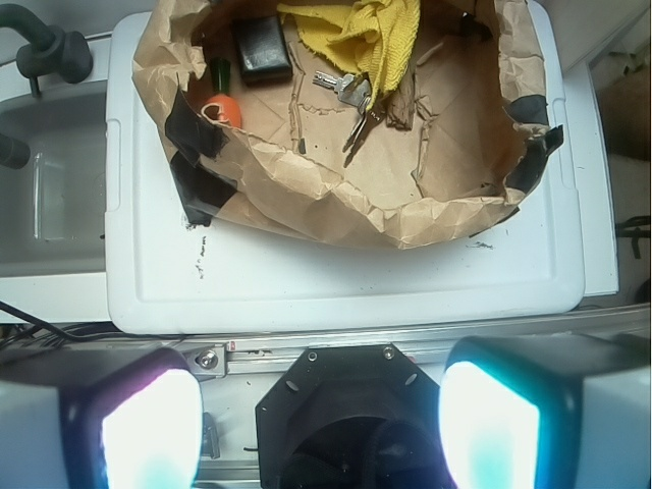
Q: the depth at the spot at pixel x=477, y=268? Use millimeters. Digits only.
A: 281
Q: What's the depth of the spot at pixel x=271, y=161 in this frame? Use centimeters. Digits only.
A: 18.3
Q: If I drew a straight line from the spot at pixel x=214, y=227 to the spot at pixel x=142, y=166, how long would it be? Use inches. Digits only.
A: 3.3
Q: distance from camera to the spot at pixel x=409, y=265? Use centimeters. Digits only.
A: 28.1
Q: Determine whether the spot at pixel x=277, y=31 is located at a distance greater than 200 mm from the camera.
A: yes
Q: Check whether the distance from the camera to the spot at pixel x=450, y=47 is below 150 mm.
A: no
